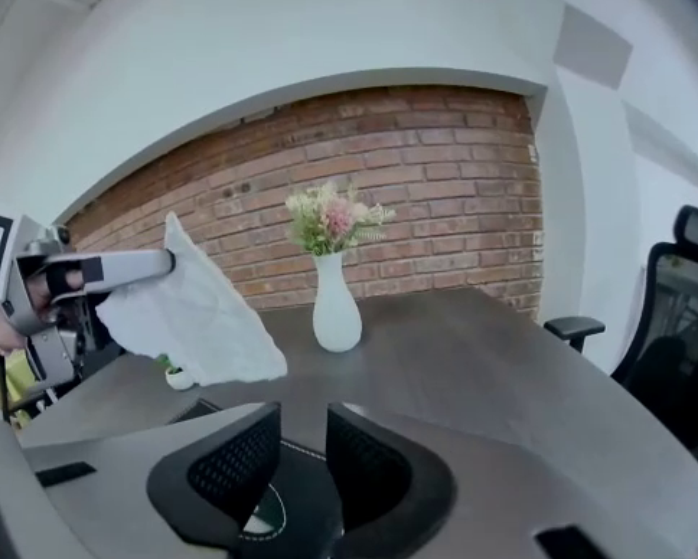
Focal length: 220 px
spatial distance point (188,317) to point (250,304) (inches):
26.3
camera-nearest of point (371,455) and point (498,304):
point (371,455)
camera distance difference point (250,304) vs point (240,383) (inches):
15.6
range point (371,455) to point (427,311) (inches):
22.2
